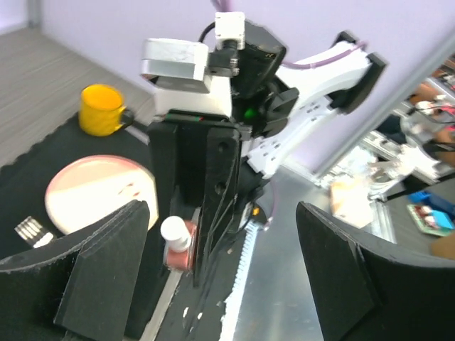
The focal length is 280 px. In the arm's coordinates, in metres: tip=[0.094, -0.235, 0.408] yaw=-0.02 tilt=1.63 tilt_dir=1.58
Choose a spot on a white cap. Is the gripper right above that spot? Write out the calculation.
White cap: pixel (175, 234)
Spot straight below the gripper: (179, 265)
Gap right in the image ≈ -0.012 m
Gap up in the image ≈ 0.007 m
Image right, in the arm's axes = (cos(yaw), sin(yaw)) = (cos(-0.02), sin(-0.02)) = (1.000, -0.020)
Image up, in the arm's axes = (-sin(yaw), cos(yaw)) = (0.020, 1.000)
Move = gap right * image right + gap up * image up = -0.012 * (1.000, -0.020) + 0.007 * (0.020, 1.000) = (-0.012, 0.007) m
Goal = tip + move = (0.094, -0.235) + (-0.012, 0.007) = (0.082, -0.228) m
Distance to move = sqrt((-0.012)^2 + 0.007^2) = 0.014 m
Lined up (within 0.02 m)? 0.014 < 0.02, so yes
